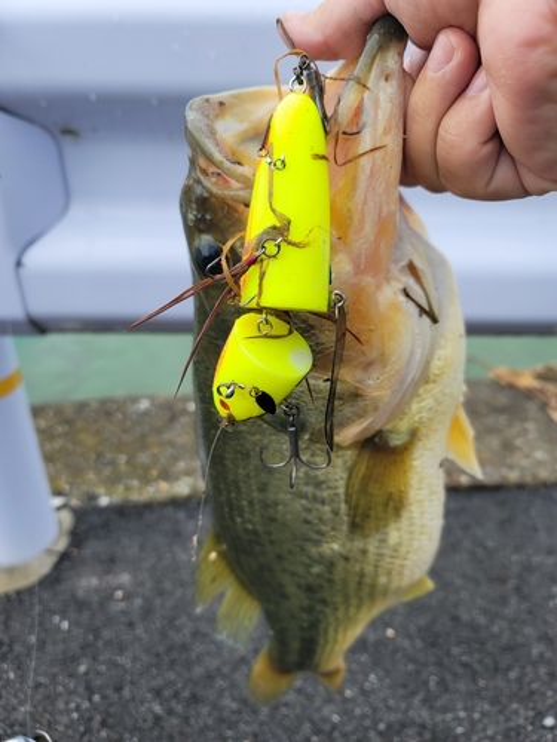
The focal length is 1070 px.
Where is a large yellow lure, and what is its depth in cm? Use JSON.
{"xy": [281, 263], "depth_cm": 33.7}
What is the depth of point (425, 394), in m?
0.47
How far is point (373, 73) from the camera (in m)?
0.38
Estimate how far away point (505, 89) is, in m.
0.35
